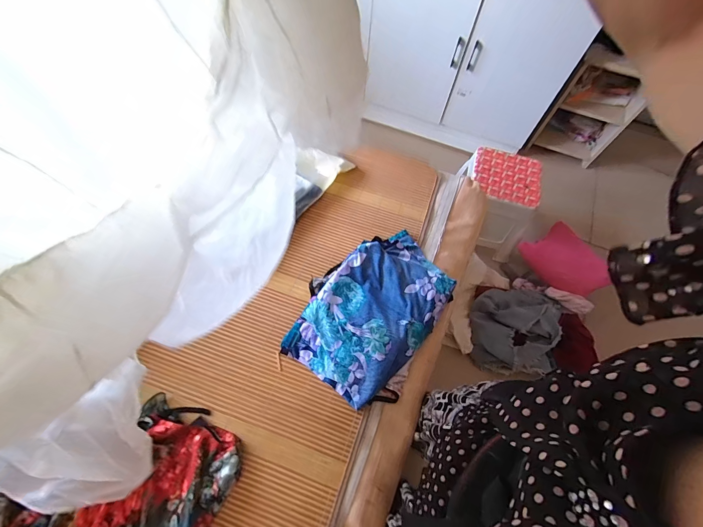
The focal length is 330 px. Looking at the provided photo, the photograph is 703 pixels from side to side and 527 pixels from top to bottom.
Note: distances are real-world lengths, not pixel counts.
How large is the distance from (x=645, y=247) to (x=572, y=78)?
1458mm

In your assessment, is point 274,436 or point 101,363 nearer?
point 101,363

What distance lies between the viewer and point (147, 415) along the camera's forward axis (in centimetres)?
59.7

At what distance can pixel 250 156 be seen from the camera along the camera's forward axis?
1.363 ft

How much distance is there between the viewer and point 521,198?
1116 millimetres

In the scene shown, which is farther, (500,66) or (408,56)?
(408,56)

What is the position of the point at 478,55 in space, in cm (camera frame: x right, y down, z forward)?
(50.5, -83.1, 130.7)

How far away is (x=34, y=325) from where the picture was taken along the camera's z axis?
0.899 ft

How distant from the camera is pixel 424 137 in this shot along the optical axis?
1.637 m

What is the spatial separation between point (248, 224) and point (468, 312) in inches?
37.60

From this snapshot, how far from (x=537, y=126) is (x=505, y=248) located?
643 mm

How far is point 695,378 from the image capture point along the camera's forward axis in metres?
0.163

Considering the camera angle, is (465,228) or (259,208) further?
(465,228)

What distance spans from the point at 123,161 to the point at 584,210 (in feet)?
5.190

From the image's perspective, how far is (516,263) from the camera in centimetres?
132.1

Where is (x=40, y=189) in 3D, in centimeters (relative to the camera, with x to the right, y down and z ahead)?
(-27.1, -6.4, 28.5)

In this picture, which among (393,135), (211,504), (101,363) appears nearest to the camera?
(101,363)

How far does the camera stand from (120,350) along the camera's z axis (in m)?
0.301

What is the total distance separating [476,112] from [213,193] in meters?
1.466

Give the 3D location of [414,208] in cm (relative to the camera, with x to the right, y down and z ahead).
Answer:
(16.6, -14.5, 85.5)

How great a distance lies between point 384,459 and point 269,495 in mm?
212

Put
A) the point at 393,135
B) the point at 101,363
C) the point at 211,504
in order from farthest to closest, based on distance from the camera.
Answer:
the point at 393,135, the point at 211,504, the point at 101,363

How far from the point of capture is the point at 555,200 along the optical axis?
1.375m
